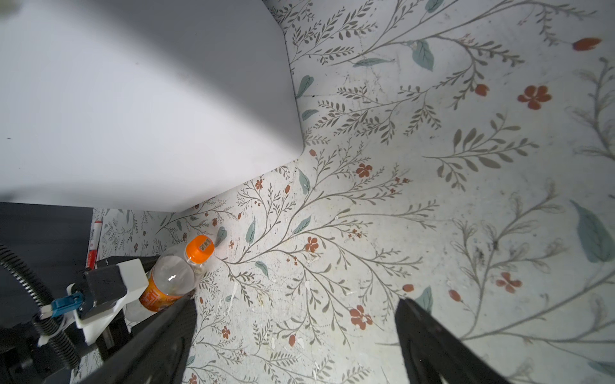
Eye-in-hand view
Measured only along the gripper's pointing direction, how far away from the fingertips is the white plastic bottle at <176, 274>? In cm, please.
14.0 centimeters

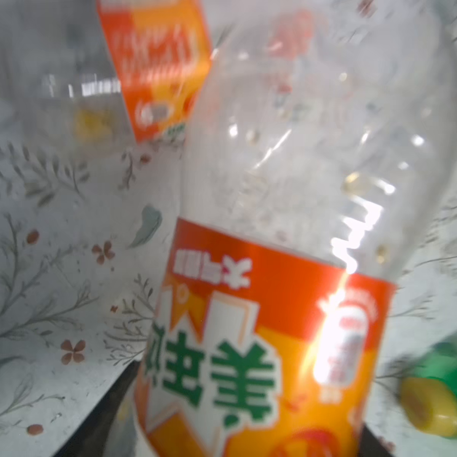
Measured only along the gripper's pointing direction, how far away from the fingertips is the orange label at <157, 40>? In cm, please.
6.4 centimeters

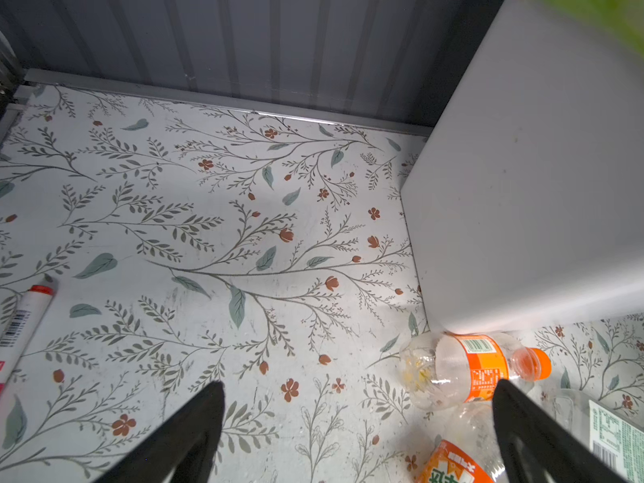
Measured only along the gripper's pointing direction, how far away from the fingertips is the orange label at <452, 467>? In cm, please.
5.5 centimeters

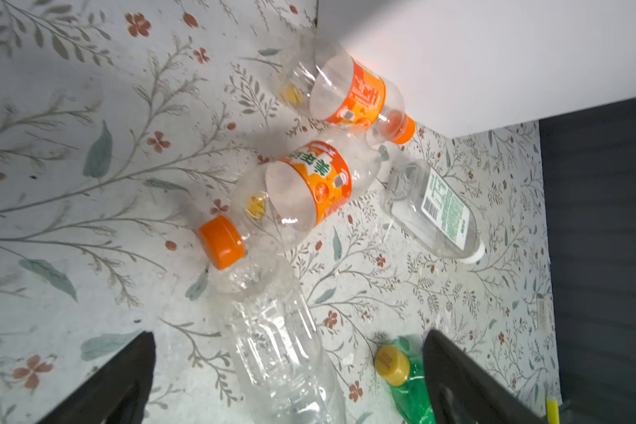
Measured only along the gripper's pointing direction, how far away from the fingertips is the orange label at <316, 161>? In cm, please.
12.3 centimeters

